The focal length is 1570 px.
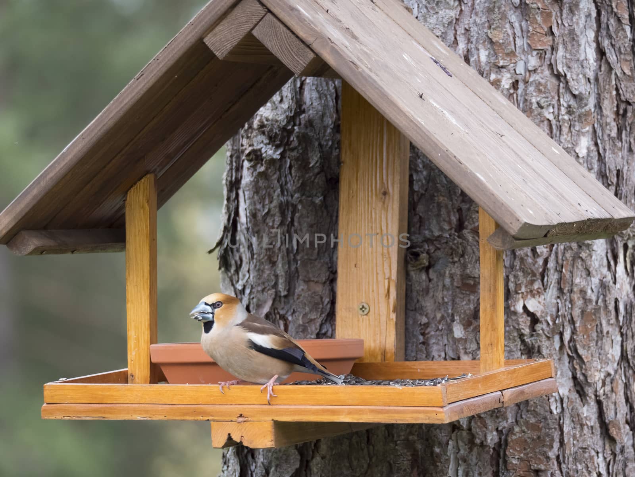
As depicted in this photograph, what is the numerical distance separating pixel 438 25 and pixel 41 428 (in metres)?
9.07

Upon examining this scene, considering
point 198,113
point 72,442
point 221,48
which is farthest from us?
point 72,442

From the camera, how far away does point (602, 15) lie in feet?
20.7

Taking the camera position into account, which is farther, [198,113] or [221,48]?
[198,113]

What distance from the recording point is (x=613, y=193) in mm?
6266

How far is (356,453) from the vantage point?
19.4 feet

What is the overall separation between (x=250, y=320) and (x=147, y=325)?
60 centimetres

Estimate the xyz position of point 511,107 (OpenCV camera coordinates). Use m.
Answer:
(0.68, -0.46, 5.52)

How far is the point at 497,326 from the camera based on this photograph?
15.4 feet

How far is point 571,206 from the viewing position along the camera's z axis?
14.4 feet

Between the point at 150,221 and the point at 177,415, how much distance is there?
1.06m

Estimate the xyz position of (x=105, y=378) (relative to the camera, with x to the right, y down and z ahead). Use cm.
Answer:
(-69, 46, 514)

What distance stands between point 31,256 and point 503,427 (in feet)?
35.9

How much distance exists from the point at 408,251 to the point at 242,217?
0.85 m

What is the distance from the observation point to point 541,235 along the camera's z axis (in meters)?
3.92

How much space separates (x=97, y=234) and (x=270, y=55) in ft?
3.35

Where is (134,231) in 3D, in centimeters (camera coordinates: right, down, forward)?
(-60, -2, 521)

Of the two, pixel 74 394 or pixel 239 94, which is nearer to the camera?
pixel 74 394

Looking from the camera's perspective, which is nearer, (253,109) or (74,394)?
(74,394)

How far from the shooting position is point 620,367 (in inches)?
240

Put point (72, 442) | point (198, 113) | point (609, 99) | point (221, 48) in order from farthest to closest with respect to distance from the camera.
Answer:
point (72, 442), point (609, 99), point (198, 113), point (221, 48)

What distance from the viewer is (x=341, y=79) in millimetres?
6066

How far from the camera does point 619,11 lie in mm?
6367
